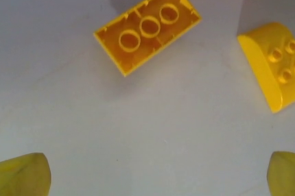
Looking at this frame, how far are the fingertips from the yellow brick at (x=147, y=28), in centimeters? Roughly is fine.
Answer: About 10 centimeters
